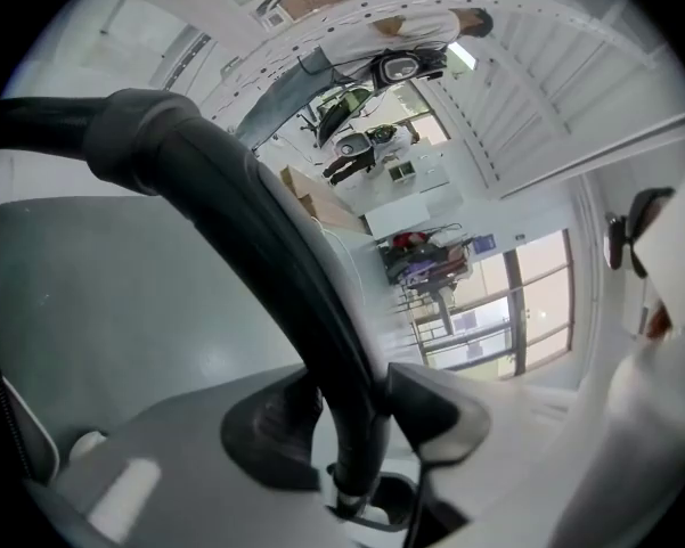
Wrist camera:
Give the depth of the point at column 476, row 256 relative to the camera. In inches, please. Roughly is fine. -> That's 117 inches.
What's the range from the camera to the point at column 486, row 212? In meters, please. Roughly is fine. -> Estimated at 2.75 meters.
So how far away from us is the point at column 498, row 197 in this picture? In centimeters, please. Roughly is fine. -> Somewhere near 244 centimeters.
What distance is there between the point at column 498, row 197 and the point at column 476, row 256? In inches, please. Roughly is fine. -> About 50 inches apart.
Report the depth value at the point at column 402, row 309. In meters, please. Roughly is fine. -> Approximately 3.13 meters.
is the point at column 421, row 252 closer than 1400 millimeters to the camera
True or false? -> false
